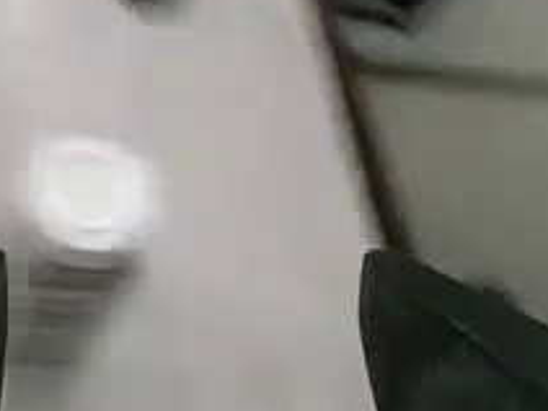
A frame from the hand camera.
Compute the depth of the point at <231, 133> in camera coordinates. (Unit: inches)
Roughly 18.1 in.

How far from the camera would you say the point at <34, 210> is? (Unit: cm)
Roughly 26.8 cm.

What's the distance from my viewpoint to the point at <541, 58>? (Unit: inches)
Roughly 86.2 in.

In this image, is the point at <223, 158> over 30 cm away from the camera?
Yes.

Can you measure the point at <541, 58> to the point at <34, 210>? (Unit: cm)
Roughly 208.5 cm.

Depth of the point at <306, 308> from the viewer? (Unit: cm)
Roughly 41.8 cm.

